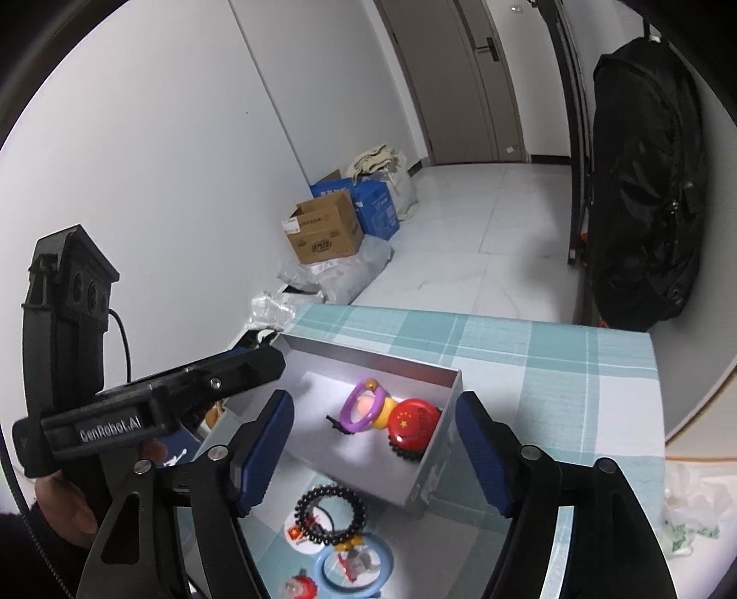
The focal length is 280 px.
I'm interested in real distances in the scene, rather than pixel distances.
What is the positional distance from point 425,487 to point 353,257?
102.2 cm

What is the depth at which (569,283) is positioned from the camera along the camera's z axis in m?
0.817

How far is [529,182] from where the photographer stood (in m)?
1.499

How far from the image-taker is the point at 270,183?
1.037 meters

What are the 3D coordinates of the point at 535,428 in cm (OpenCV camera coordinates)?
(12.6, 8.6, 18.7)

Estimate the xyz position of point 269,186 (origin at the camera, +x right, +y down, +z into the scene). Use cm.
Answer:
(-44.1, -55.8, 103.5)

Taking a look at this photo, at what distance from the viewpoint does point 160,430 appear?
7.5 centimetres

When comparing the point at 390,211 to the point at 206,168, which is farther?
the point at 390,211

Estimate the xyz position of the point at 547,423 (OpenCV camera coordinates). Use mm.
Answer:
(137, 82, 185)

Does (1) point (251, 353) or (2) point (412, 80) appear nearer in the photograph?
(1) point (251, 353)

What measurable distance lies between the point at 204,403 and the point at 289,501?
0.155 meters

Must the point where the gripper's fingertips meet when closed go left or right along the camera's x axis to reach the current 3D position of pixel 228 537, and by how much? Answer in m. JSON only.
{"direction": "left", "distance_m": 0.034}

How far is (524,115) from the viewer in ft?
4.977

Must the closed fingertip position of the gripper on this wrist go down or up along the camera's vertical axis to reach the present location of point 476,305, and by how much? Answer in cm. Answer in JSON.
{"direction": "up", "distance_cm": 8.5}

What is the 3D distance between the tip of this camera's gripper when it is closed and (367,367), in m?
0.108

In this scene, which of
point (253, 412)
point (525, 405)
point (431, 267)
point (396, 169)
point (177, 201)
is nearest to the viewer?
point (525, 405)

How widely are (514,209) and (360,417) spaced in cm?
146.1

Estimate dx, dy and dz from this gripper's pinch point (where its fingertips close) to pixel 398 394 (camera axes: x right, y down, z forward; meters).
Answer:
(0.019, 0.028, 0.109)

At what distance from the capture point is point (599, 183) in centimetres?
32.0

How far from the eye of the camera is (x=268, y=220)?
1.071 meters

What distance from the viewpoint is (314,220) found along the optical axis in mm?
1027

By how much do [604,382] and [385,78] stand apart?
2400mm

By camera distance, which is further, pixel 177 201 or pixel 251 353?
pixel 177 201

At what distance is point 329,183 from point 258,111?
19.01 inches

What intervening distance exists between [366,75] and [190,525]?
2.268 metres

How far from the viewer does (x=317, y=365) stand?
0.284 meters

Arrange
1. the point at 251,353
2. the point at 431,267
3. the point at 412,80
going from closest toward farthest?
the point at 251,353 → the point at 431,267 → the point at 412,80
